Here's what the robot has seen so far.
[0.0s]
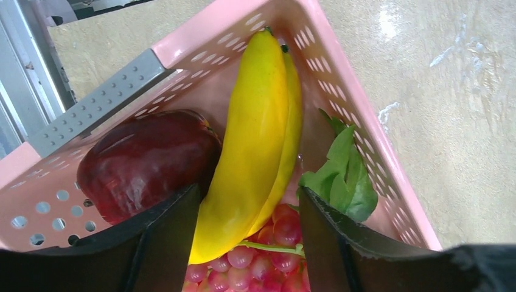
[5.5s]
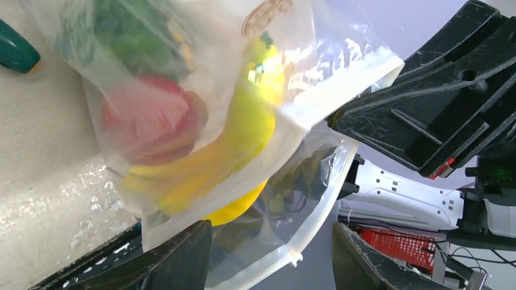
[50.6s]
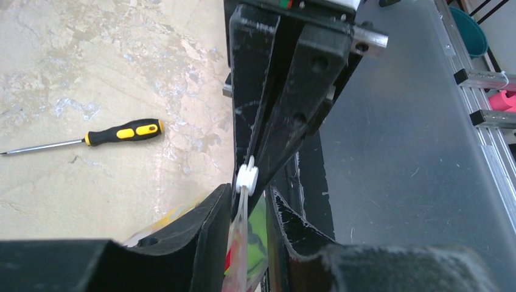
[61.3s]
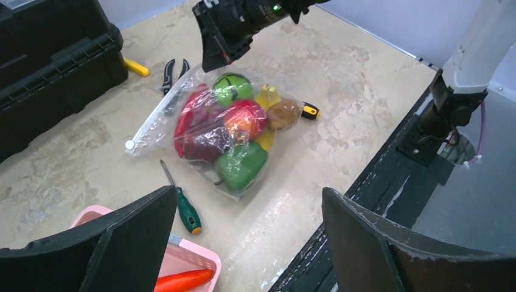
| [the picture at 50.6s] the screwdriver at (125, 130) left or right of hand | Left. |
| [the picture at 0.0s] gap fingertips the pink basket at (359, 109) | 7.3 centimeters. |
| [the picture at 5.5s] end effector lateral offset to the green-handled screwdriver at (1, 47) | Left 19.6 centimeters. |
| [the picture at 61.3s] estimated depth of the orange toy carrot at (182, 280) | 36.6 centimeters. |
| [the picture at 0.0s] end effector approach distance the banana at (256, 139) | 1.1 centimeters. |
